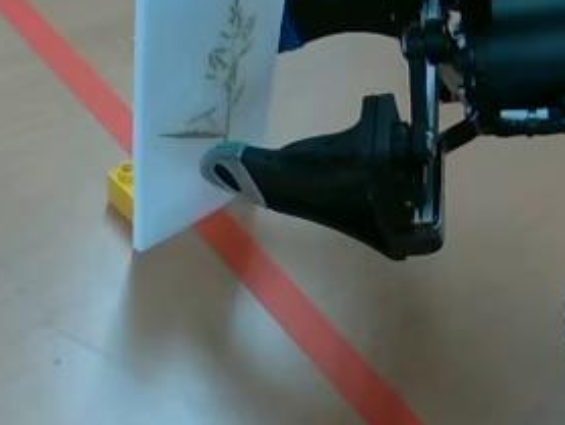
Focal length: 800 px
Question: i need the depth for the surface at [230, 53]
Answer: 32.8 centimeters

Question: What's the as-the-crow-flies distance from the surface at [482, 127] to the surface at [230, 53]?
Answer: 10.3 centimeters

Question: Estimate the camera's range to the surface at [454, 417].
Answer: 34.2 centimeters

Question: How far away from the viewer does the surface at [472, 365] sit?
Answer: 36.1 centimeters

Question: How far are the surface at [253, 269] and the surface at [366, 403] from each other?
Answer: 8.2 centimeters

